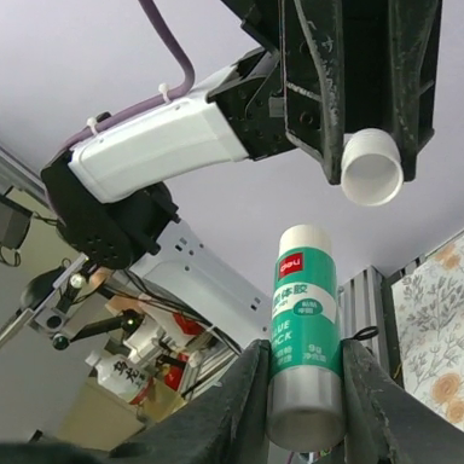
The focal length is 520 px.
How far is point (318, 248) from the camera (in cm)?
16.5
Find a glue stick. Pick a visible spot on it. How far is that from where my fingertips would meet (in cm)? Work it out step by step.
Where the fingertips would meet: at (306, 348), depth ~ 14.9 cm
Glue stick: at (306, 380), depth ~ 12.4 cm
Forward = object depth - fingertip depth = 12.4 - 14.9 = -2.5 cm
Right of the fingertips ~ 0.0 cm
Down from the fingertips ~ 0.4 cm
Distance = sqrt(forward**2 + right**2 + down**2) = sqrt((-2.5)**2 + 0.0**2 + 0.4**2) = 2.5 cm
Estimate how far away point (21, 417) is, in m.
2.212
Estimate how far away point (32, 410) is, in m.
2.249
